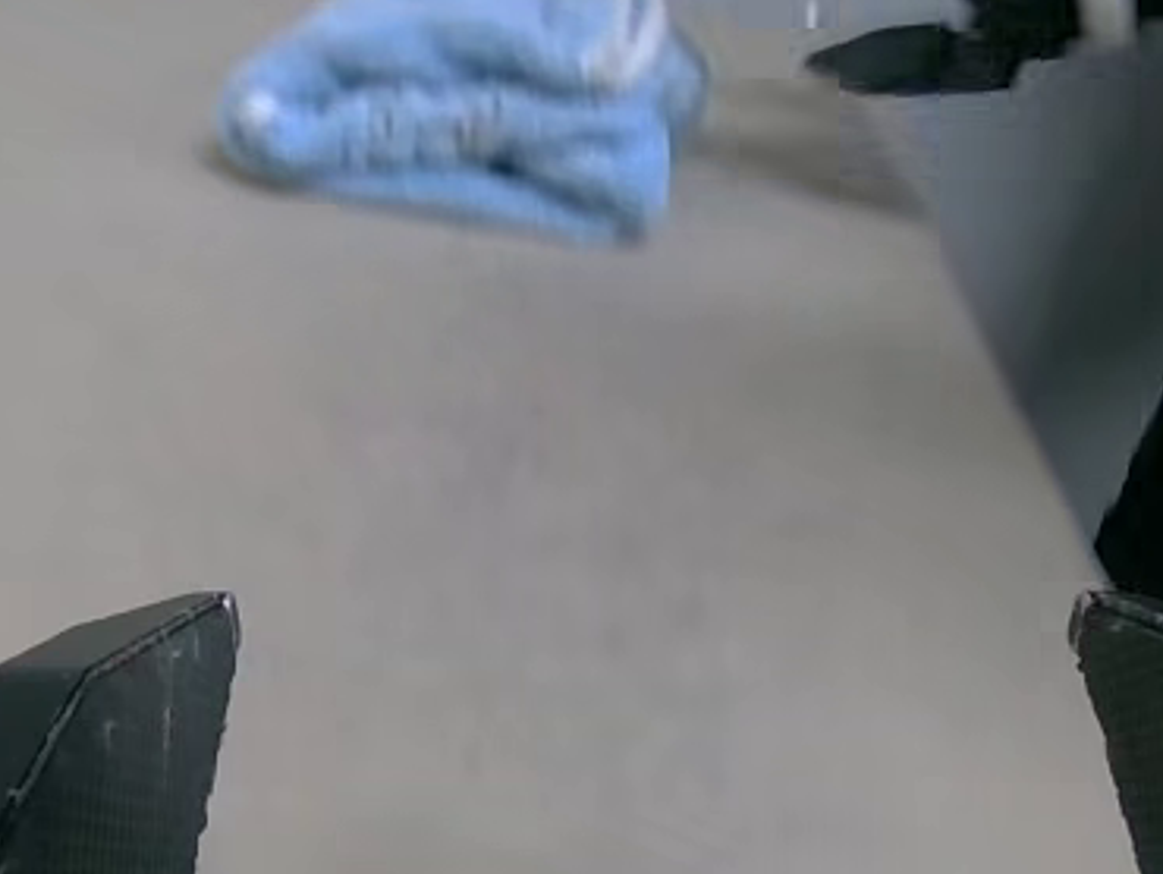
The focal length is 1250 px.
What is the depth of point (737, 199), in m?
0.43
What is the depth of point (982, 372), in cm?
34.6
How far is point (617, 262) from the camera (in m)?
0.38
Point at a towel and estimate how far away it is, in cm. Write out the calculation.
Location: (457, 89)
Endpoints: (277, 44), (694, 119)
Span in the image = √((694 − 277)² + (119 − 44)²) = 424 px
Actual span ≈ 14.6 cm
Distance = focal length × actual span / span in the image = 1250 × 14.6 / 424 = 43.0 cm
